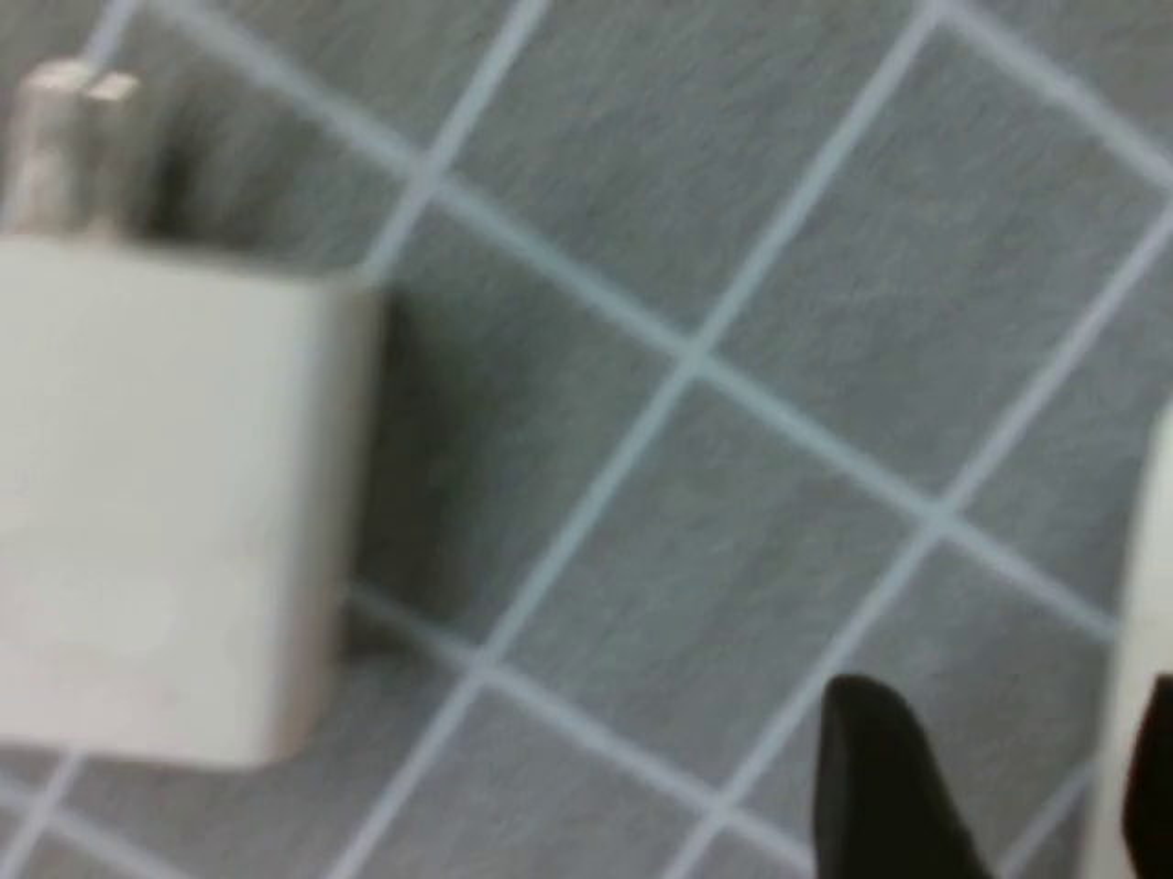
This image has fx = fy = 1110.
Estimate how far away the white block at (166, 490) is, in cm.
11.6
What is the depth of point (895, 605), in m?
0.150
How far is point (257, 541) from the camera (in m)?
0.115
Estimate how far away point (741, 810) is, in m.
0.156
